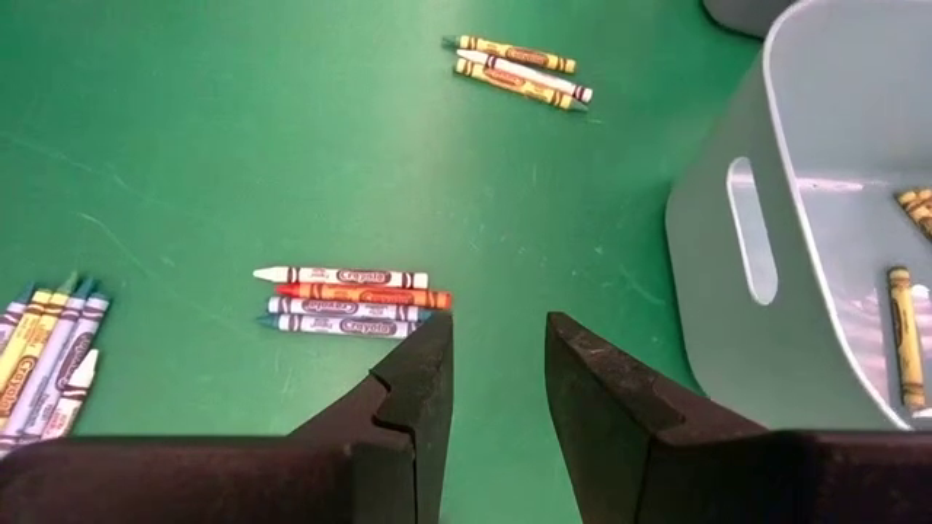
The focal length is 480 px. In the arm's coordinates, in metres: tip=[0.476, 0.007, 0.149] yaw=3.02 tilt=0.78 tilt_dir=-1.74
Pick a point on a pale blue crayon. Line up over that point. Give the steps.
Pale blue crayon: pixel (50, 357)
Where the gripper would land: (471, 411)
Gap right in the image ≈ -0.206 m
Gap up in the image ≈ 0.021 m
Image right, in the arm's axes = (cos(yaw), sin(yaw)) = (cos(3.02), sin(3.02)) = (-0.993, 0.121)
Image up, in the arm's axes = (-sin(yaw), cos(yaw)) = (-0.121, -0.993)
Move = gap right * image right + gap up * image up = -0.206 * (-0.993, 0.121) + 0.021 * (-0.121, -0.993) = (0.202, -0.046) m
New position = tip + move = (0.476, 0.007) + (0.202, -0.046) = (0.678, -0.039) m
Distance to move = sqrt(0.202^2 + (-0.046)^2) = 0.207 m
Already lined up (within 0.02 m)? 0.207 >= 0.02, so no
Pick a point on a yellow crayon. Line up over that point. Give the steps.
Yellow crayon: pixel (506, 80)
Where the gripper would land: (471, 411)
Gap right in the image ≈ 0.021 m
Gap up in the image ≈ 0.205 m
Image right, in the arm's axes = (cos(yaw), sin(yaw)) = (cos(3.02), sin(3.02)) = (-0.993, 0.121)
Image up, in the arm's axes = (-sin(yaw), cos(yaw)) = (-0.121, -0.993)
Move = gap right * image right + gap up * image up = 0.021 * (-0.993, 0.121) + 0.205 * (-0.121, -0.993) = (-0.046, -0.201) m
New position = tip + move = (0.476, 0.007) + (-0.046, -0.201) = (0.430, -0.194) m
Distance to move = sqrt((-0.046)^2 + (-0.201)^2) = 0.206 m
Already lined up (within 0.02 m)? 0.206 >= 0.02, so no
